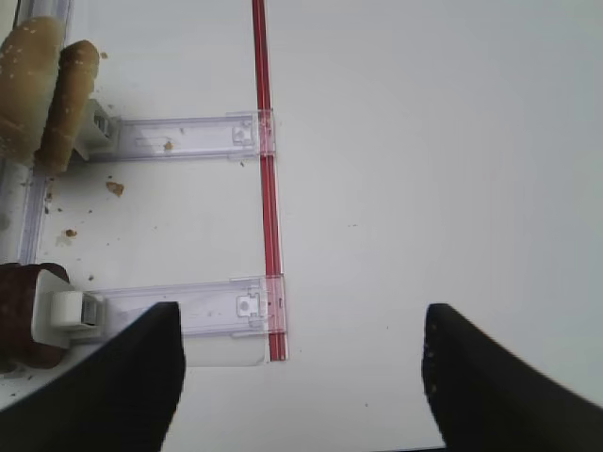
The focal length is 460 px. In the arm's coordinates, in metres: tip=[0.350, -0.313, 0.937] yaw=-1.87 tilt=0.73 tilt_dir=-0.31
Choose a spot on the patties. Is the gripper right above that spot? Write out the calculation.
Patties: at (19, 315)
Spot straight below the gripper: (297, 364)
Error right in the image ≈ -0.148 m
Error up in the image ≈ 0.022 m
Image right, in the arm's axes = (cos(yaw), sin(yaw)) = (cos(-1.87), sin(-1.87)) = (-0.295, -0.956)
Image up, in the arm's axes = (-sin(yaw), cos(yaw)) = (0.956, -0.295)
Move = error right * image right + error up * image up = -0.148 * (-0.295, -0.956) + 0.022 * (0.956, -0.295) = (0.065, 0.135) m
Goal = tip + move = (0.350, -0.313) + (0.065, 0.135) = (0.415, -0.178) m
Distance to move = sqrt(0.065^2 + 0.135^2) = 0.150 m
Lined up (within 0.02 m)? 0.150 >= 0.02, so no
